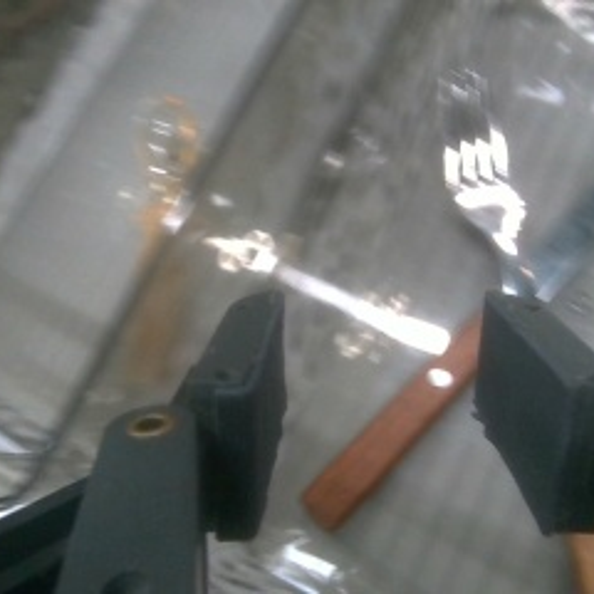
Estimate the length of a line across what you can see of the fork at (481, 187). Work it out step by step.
Physical span ~ 2.1 cm
Edges: (455, 195), (507, 180)
Span in pixels = sqrt((507 - 455)**2 + (195 - 180)**2) = 54 px
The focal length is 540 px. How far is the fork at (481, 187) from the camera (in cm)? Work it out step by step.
Depth = focal length * physical span / span in pixels = 540 * 2.1 / 54 = 21.0 cm
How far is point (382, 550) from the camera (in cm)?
17.8
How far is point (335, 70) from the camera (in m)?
0.195
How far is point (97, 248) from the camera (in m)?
0.247
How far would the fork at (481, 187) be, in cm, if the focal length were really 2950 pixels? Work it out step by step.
Depth = focal length * physical span / span in pixels = 2950 * 2.1 / 54 = 114.7 cm
